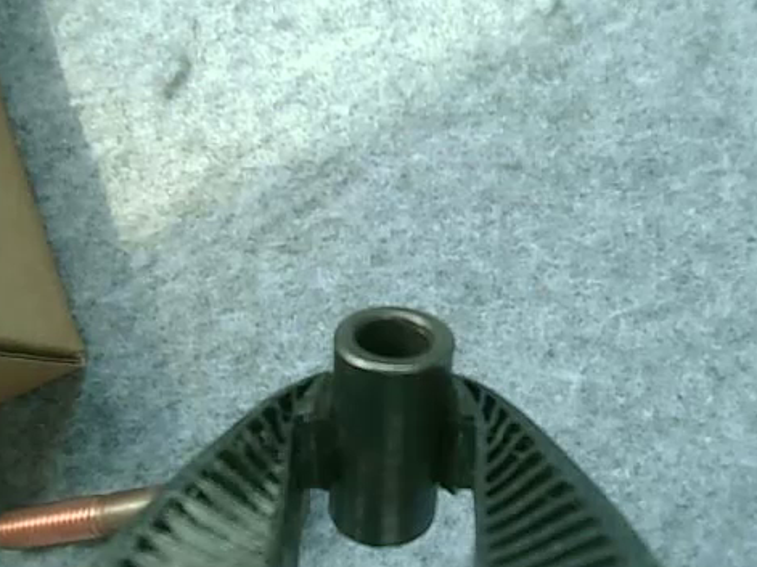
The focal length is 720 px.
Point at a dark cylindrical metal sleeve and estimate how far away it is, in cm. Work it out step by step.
Pixel: (392, 392)
Edge pixels: (391, 309), (391, 543)
Apparent size = 543 − 309 = 234 px
Actual size ≈ 3.7 cm
Depth = focal length × actual size / apparent size = 720 × 3.7 / 234 = 11.4 cm
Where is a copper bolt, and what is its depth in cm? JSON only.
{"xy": [89, 518], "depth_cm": 16.6}
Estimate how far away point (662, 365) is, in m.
0.17
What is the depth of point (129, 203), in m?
0.19
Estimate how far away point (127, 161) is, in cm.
19.2
